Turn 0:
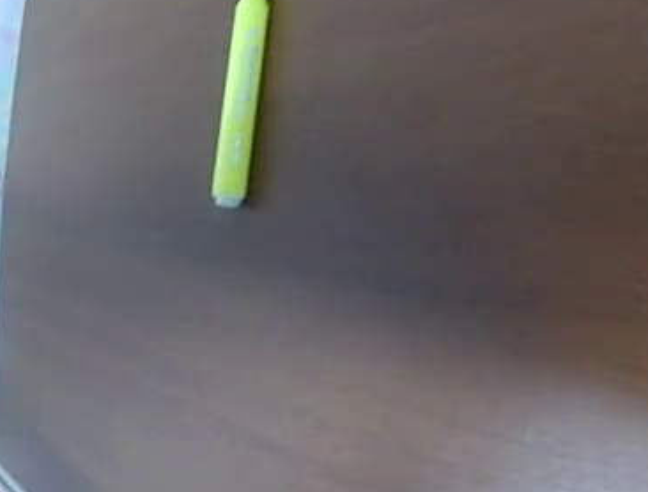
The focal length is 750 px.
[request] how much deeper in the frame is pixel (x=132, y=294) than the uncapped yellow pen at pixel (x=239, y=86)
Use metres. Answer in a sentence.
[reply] Pixel (x=132, y=294) is 0.097 m farther back.
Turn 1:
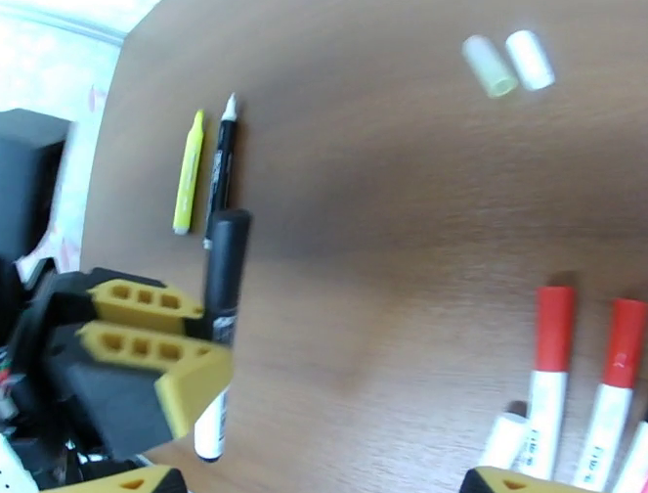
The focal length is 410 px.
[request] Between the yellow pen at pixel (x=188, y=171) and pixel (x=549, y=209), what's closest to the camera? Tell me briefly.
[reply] Closer: pixel (x=549, y=209)
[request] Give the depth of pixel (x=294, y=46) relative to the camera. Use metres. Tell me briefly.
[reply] 0.315 m or so.
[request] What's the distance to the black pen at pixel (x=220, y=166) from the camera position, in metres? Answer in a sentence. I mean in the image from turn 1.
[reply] That's 0.335 m.
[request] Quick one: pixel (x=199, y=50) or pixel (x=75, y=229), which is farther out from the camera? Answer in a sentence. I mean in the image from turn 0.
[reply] Pixel (x=75, y=229) is more distant.
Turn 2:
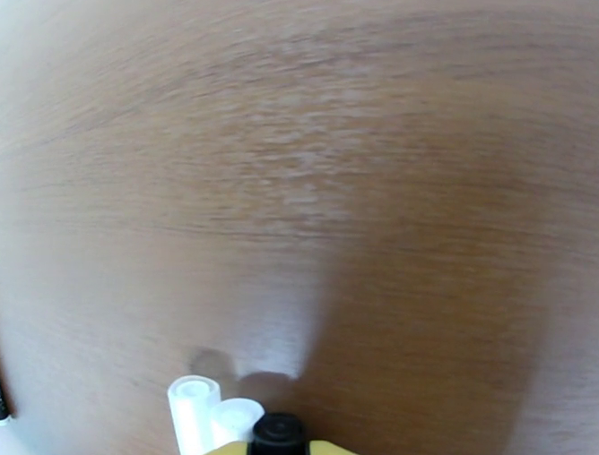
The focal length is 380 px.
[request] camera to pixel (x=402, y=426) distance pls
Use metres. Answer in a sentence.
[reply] The depth is 0.085 m.
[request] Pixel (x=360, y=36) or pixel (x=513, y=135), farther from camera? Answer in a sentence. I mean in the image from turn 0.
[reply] Pixel (x=360, y=36) is more distant.
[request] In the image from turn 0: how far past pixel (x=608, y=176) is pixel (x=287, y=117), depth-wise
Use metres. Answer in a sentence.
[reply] It's 0.120 m farther away.
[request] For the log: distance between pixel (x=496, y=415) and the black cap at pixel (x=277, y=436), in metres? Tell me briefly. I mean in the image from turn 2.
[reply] Looks like 0.055 m.
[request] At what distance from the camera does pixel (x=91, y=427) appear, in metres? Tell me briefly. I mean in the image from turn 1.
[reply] Maybe 0.137 m.
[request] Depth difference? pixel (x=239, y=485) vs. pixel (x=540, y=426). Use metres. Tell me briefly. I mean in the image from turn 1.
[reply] 0.137 m.
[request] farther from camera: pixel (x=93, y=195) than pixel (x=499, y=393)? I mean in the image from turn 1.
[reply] Yes
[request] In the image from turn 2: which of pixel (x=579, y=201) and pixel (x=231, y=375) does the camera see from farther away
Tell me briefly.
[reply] Pixel (x=231, y=375), I'd say.
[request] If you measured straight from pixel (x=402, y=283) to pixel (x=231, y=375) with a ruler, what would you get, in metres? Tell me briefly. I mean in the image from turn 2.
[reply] Close to 0.056 m.
